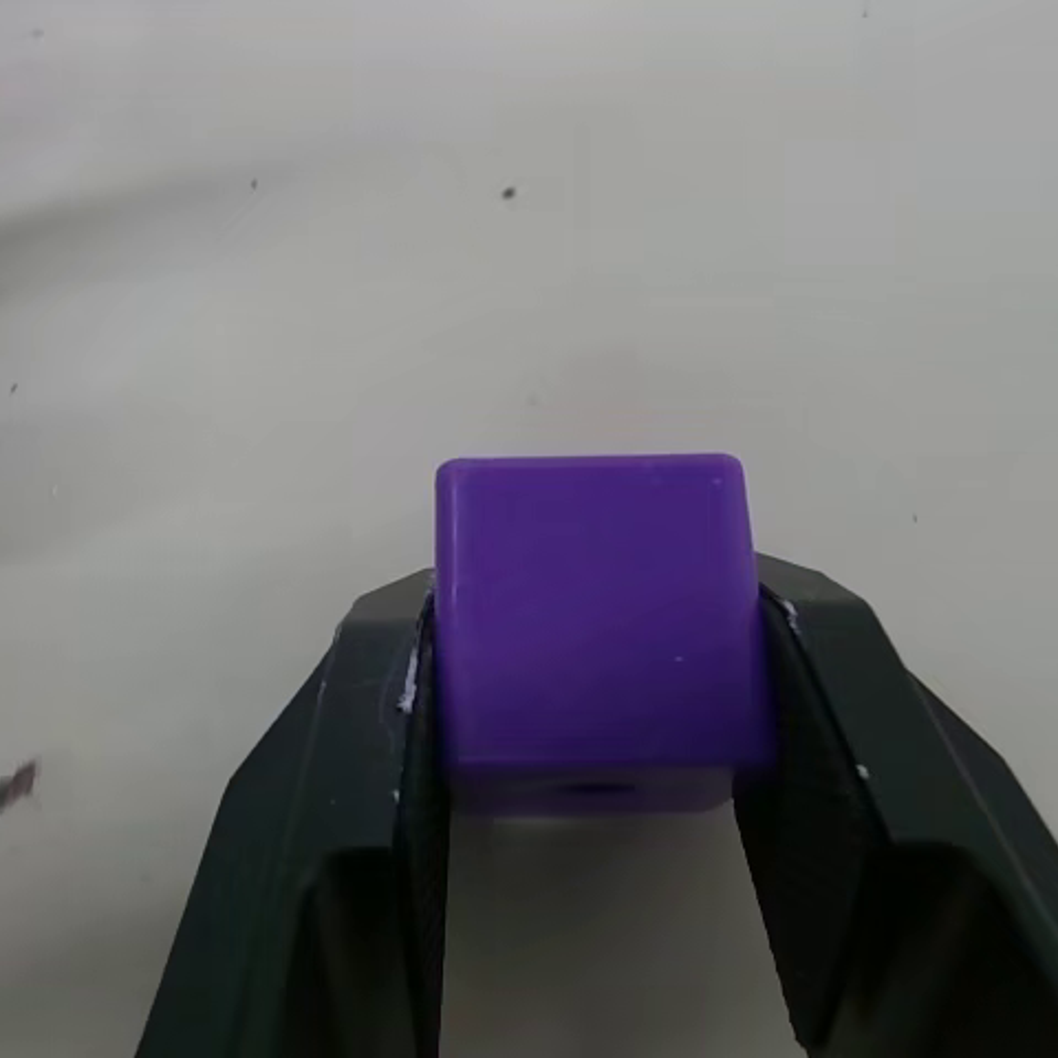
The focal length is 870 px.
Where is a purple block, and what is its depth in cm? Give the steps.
Pixel: (598, 638)
Edges: (437, 638), (759, 631)
Span in pixels = √((759 − 437)² + (638 − 631)²) = 322 px
Actual span ≈ 2.8 cm
Distance from the camera = focal length × actual span / span in pixels = 870 × 2.8 / 322 = 7.6 cm
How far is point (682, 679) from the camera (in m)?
0.072
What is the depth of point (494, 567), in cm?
7.6
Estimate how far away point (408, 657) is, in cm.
7.0
